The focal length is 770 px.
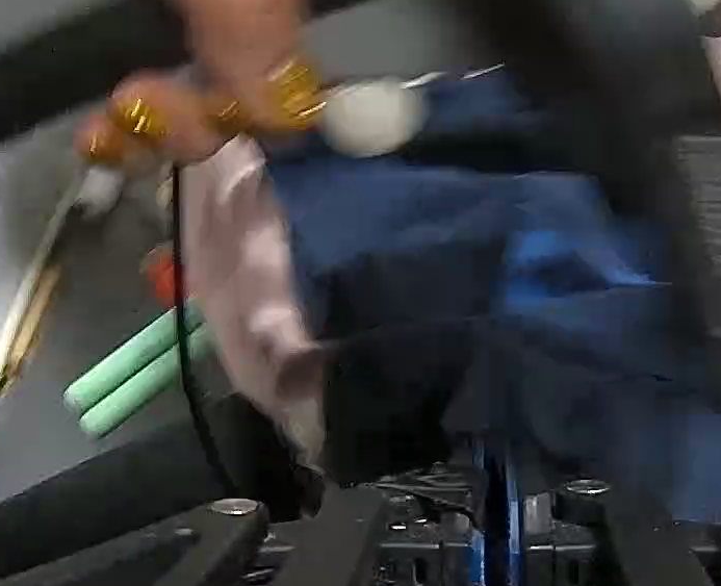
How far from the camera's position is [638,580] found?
70 millimetres

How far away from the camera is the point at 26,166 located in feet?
3.82

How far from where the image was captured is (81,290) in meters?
1.20

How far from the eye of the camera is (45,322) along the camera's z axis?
1167 millimetres

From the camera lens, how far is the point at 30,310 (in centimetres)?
117.3

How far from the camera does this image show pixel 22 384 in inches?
42.99

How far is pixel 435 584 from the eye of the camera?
0.303ft

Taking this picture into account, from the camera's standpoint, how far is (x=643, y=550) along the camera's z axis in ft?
0.25

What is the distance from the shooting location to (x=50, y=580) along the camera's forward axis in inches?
2.90
